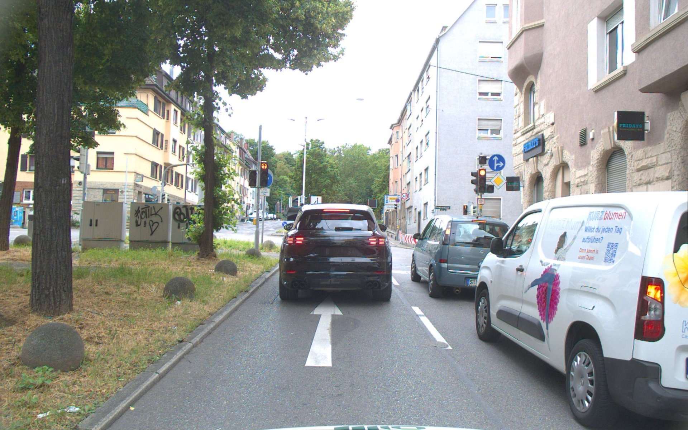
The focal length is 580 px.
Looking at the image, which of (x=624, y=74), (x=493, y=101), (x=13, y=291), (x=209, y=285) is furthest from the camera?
(x=493, y=101)

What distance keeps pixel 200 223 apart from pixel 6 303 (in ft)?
25.9

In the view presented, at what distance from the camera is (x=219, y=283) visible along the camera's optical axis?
36.2 ft

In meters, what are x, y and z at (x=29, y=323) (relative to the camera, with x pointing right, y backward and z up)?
(-3.39, -6.13, -1.13)

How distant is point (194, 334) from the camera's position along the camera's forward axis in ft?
22.8

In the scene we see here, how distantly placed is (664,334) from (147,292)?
7.50 meters

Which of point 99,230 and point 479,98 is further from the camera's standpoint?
point 479,98

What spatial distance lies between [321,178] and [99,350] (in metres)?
61.0

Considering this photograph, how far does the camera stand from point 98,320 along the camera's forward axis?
6703 mm

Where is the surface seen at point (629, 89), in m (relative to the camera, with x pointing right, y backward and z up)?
(6.70, -13.87, 2.80)

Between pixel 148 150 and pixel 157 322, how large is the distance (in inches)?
1971

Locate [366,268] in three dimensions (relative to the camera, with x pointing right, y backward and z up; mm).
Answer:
(270, -9472, -892)

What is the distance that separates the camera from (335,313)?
9.05 m

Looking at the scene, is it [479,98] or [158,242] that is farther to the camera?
[479,98]

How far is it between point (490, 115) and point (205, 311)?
36045mm

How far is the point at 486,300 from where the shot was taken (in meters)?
7.52

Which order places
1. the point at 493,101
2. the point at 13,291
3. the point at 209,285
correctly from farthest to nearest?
the point at 493,101 → the point at 209,285 → the point at 13,291

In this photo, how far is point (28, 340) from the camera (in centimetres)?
563

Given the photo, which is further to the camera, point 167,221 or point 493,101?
point 493,101

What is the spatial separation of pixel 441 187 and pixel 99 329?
36.0m

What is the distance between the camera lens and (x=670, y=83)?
1149cm

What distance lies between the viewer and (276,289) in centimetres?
1183

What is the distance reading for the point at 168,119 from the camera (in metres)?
59.1
